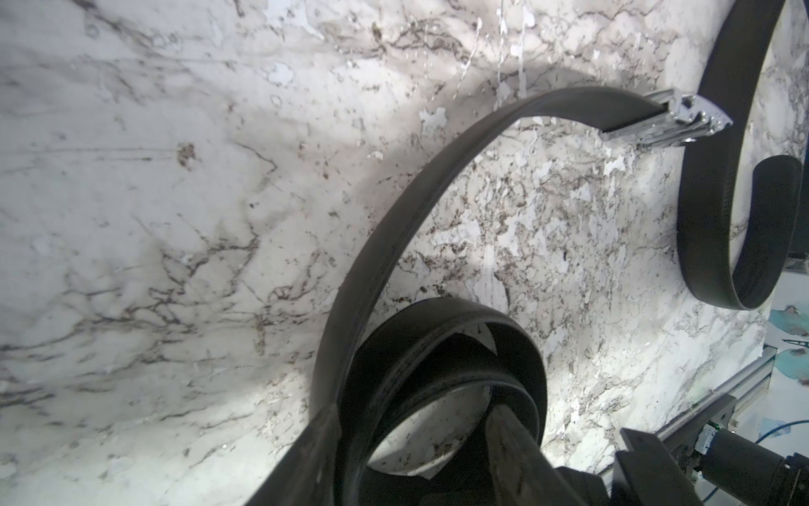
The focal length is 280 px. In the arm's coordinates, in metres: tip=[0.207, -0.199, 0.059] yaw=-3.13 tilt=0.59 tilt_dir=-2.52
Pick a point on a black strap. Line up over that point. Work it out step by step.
Black strap: at (712, 178)
Going straight down, the gripper lands at: (360, 355)
Offset right in the picture: about 0.300 m
Offset up in the picture: about 0.091 m
Picture right, in the arm's axes = (cos(yaw), sin(yaw)) = (cos(-3.13), sin(-3.13)) = (-1.000, -0.012)
Picture up, in the arm's axes = (-sin(yaw), cos(yaw)) = (0.012, -1.000)
Move = offset right * picture right + offset up * picture up = 0.300 * (-1.000, -0.012) + 0.091 * (0.012, -1.000) = (-0.299, -0.095) m
Target = tip + move = (0.207, -0.199) + (-0.299, -0.095) = (-0.092, -0.294) m
Length of the move = sqrt((-0.299)^2 + (-0.095)^2) = 0.314 m
Already lined up (within 0.02 m)? 0.314 >= 0.02, so no
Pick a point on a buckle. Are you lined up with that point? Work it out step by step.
Buckle: at (692, 120)
Going straight down, the gripper lands at: (360, 355)
Offset right in the picture: about 0.212 m
Offset up in the picture: about 0.119 m
Picture right, in the arm's axes = (cos(yaw), sin(yaw)) = (cos(-3.13), sin(-3.13)) = (-1.000, -0.012)
Picture up, in the arm's axes = (-sin(yaw), cos(yaw)) = (0.012, -1.000)
Move = offset right * picture right + offset up * picture up = 0.212 * (-1.000, -0.012) + 0.119 * (0.012, -1.000) = (-0.211, -0.122) m
Target = tip + move = (0.207, -0.199) + (-0.211, -0.122) = (-0.004, -0.321) m
Length of the move = sqrt((-0.211)^2 + (-0.122)^2) = 0.244 m
Lined up (within 0.02 m)? 0.244 >= 0.02, so no
